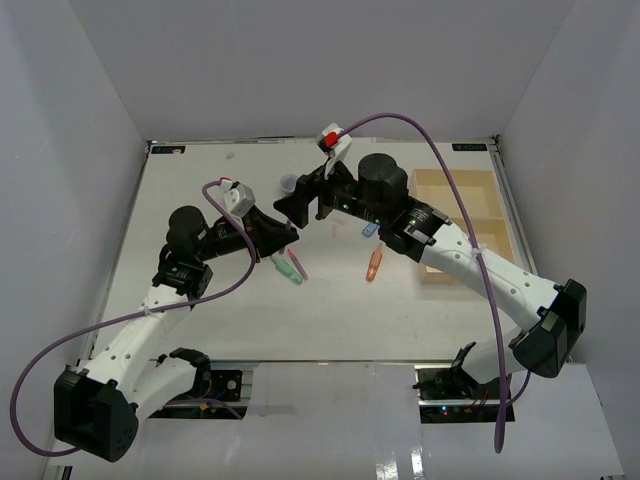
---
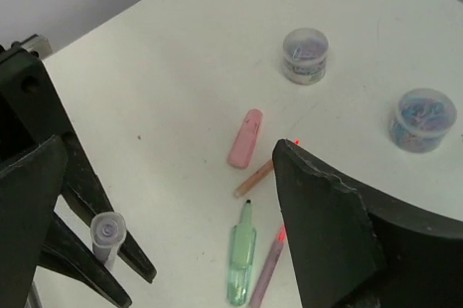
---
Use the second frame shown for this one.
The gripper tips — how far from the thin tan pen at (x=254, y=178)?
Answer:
roughly 13.9 inches
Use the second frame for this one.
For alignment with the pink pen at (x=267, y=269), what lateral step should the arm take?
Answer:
3.8 inches to the right
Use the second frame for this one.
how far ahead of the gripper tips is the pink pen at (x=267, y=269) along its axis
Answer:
roughly 1.8 inches
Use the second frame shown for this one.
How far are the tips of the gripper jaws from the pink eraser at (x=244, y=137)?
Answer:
roughly 14.6 inches
